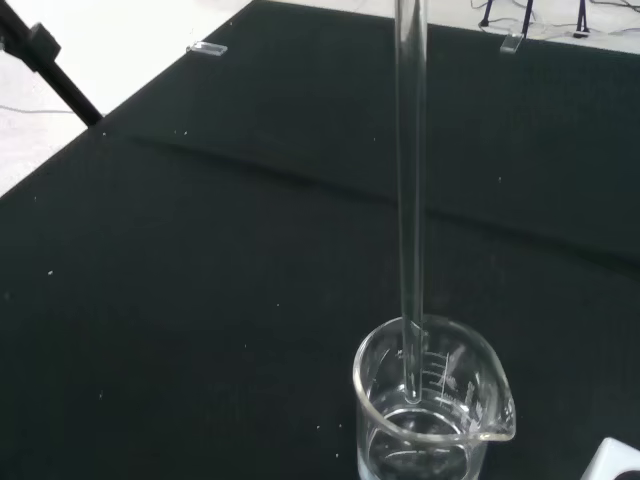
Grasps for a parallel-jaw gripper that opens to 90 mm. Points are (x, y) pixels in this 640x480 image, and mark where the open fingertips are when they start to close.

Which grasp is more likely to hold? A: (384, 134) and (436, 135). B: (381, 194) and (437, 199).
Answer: A

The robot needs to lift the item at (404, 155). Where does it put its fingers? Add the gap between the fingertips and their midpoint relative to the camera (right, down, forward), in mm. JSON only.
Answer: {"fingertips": [[384, 117], [436, 121]], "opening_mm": 47, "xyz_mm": [79, -110, 552]}

